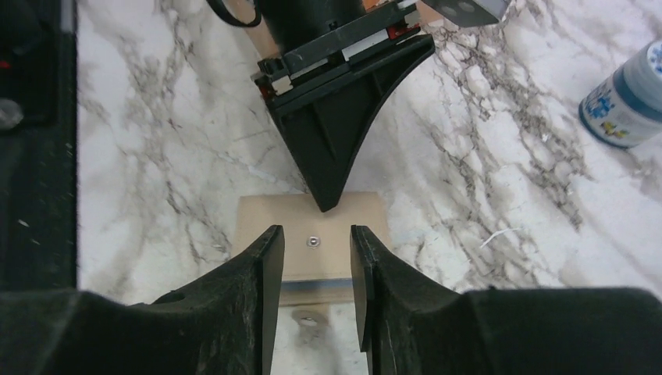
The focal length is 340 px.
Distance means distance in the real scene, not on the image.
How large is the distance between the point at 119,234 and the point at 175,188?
2.00 inches

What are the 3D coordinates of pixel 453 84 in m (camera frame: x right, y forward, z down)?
(0.118, 0.331, -0.103)

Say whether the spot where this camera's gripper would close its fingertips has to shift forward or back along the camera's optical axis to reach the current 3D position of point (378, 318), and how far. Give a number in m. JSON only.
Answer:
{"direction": "back", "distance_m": 0.071}

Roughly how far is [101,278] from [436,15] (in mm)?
393

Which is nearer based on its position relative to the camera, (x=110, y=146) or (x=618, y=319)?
(x=618, y=319)

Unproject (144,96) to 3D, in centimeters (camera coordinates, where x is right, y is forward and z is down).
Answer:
(-16.8, 29.9, -8.3)

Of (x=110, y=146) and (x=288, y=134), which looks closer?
(x=288, y=134)

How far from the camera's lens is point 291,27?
178 mm

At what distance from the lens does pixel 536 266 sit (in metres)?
0.259

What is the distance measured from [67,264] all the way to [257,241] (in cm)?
20.1

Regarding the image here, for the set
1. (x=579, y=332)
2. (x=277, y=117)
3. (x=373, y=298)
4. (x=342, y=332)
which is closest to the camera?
(x=579, y=332)

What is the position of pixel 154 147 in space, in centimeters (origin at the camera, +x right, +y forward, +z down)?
(-14.8, 27.8, -3.5)

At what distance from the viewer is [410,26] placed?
18.1 centimetres

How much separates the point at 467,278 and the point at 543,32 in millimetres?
303

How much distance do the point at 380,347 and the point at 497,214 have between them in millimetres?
236

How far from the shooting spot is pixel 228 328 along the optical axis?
6.9 centimetres

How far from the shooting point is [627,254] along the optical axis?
26.9 centimetres

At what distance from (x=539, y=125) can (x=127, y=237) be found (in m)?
0.366

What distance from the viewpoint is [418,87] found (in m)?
0.326

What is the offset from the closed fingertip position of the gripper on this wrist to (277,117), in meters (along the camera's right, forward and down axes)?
(-0.023, 0.030, -0.057)

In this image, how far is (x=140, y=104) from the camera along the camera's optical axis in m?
0.295

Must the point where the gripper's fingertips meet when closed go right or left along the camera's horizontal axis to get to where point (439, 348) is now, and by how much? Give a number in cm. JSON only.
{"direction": "right", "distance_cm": 2.1}

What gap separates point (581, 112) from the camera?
12.70 inches

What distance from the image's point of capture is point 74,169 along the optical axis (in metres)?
0.265

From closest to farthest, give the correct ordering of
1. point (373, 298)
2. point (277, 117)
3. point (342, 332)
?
point (373, 298) < point (277, 117) < point (342, 332)

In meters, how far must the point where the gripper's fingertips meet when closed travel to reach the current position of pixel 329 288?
0.097

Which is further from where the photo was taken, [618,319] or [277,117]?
[277,117]
